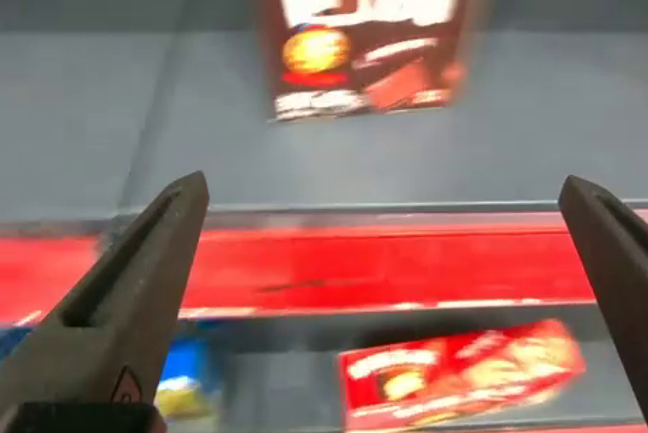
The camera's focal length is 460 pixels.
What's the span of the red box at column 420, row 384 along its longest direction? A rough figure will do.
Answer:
That's around 0.25 m.
